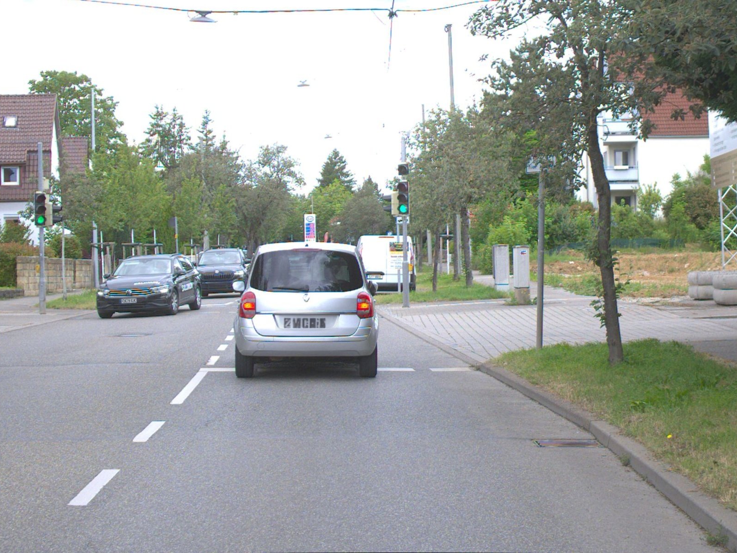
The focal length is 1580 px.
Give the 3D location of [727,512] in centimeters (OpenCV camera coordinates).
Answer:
(196, 128, 857)

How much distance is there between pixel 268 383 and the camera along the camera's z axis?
17465mm

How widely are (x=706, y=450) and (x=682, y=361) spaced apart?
21.0 feet

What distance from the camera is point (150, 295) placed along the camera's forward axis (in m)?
37.2

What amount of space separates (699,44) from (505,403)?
5.74 m

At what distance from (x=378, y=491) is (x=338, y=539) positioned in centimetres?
163

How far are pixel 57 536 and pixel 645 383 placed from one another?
791 centimetres

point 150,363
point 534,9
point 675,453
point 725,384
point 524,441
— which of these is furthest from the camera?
point 150,363

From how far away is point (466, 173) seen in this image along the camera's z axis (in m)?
48.8

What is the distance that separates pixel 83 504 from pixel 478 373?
10244 millimetres

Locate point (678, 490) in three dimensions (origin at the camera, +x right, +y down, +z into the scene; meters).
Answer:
(1.88, 1.29, 9.56)

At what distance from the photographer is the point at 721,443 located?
35.1 feet

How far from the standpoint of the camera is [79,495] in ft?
31.7

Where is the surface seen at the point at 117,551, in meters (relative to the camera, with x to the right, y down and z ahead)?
(-1.25, 1.36, 7.86)

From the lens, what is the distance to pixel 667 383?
14.8 meters

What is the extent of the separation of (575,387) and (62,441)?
5.54 m

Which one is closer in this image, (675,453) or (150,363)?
(675,453)

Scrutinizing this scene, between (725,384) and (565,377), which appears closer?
(725,384)

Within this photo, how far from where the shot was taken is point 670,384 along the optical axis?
14.7 meters

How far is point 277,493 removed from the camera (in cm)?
970

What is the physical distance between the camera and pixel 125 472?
35.3 ft

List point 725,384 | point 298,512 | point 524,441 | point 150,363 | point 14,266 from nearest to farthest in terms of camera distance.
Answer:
point 298,512
point 524,441
point 725,384
point 150,363
point 14,266
